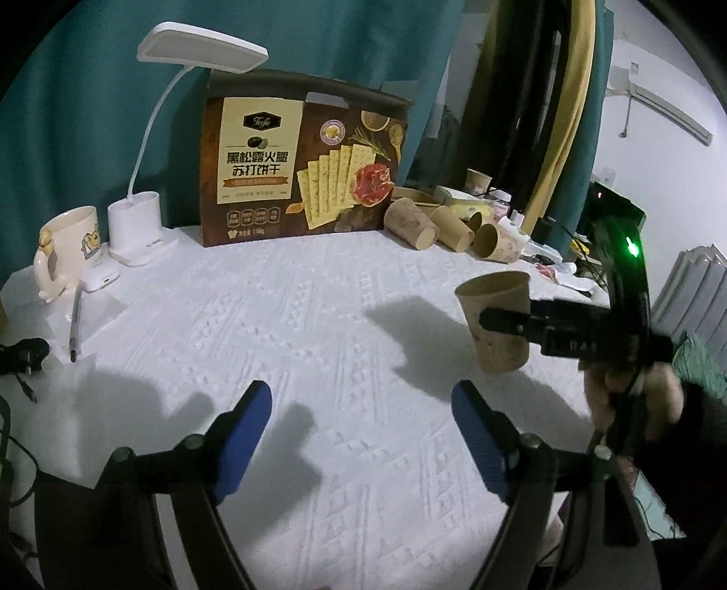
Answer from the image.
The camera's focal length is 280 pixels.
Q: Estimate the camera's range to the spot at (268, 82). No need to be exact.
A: about 25 centimetres
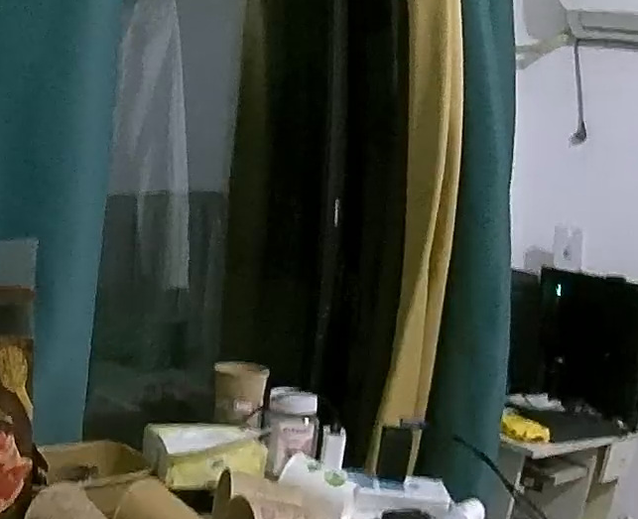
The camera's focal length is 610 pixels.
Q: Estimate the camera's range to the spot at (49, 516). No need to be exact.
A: about 46 centimetres
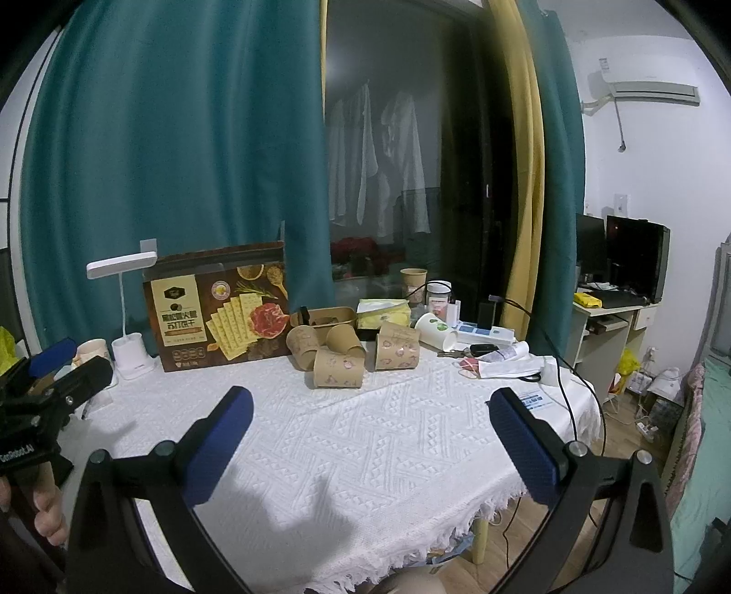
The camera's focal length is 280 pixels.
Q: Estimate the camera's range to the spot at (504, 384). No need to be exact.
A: about 47 centimetres
